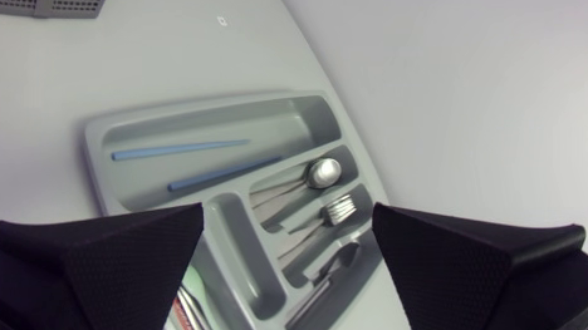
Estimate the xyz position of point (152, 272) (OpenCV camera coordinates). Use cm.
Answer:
(-3.8, 3.0, 6.8)

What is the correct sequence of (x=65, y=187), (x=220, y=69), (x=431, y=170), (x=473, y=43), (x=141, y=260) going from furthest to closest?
(x=431, y=170) > (x=473, y=43) > (x=220, y=69) > (x=65, y=187) > (x=141, y=260)

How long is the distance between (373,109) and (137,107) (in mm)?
502

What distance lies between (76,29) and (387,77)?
0.571 meters

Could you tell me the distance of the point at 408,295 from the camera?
0.263ft

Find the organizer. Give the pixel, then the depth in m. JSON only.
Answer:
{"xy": [202, 114], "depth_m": 0.271}

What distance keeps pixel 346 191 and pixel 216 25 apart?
0.316 metres

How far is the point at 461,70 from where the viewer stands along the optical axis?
0.492 metres

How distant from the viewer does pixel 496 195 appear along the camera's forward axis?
533mm

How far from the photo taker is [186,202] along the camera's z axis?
0.219 m

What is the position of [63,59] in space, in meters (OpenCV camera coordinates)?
(-0.222, -0.095, 0.194)

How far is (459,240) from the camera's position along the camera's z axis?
0.057 metres

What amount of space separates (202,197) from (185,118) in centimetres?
8.0

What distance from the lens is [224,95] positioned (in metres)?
0.354

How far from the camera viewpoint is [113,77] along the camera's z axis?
236 mm

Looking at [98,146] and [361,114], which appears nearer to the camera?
[98,146]

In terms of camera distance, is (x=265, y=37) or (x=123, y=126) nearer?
(x=123, y=126)

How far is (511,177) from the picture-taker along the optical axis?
19.81 inches
